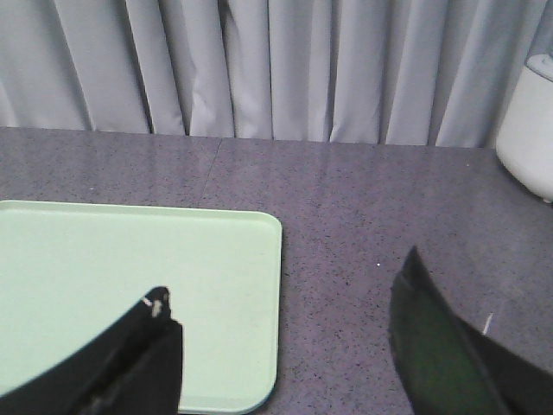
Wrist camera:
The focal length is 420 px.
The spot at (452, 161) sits 70.5 centimetres from the camera.
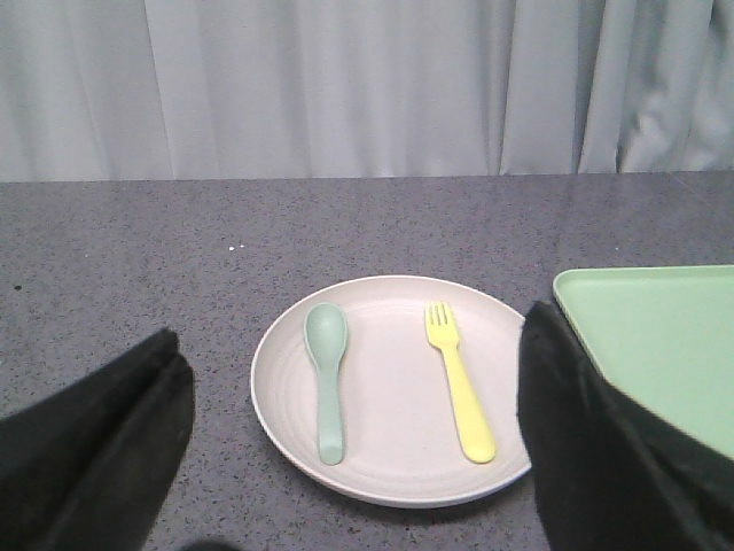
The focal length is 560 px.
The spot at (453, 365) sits 43.5 centimetres from the camera.
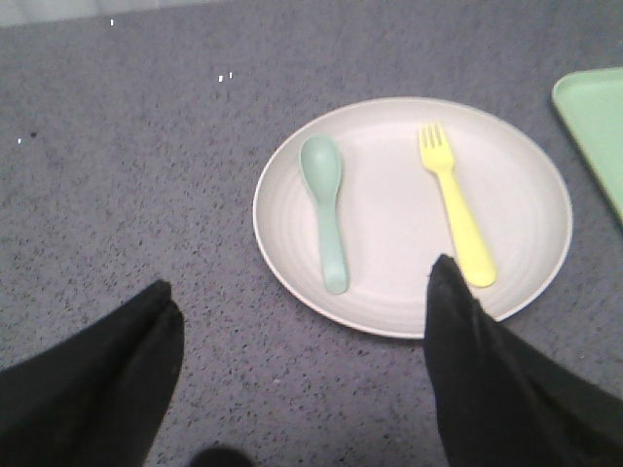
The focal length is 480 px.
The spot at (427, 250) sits 35.5 centimetres from the camera.
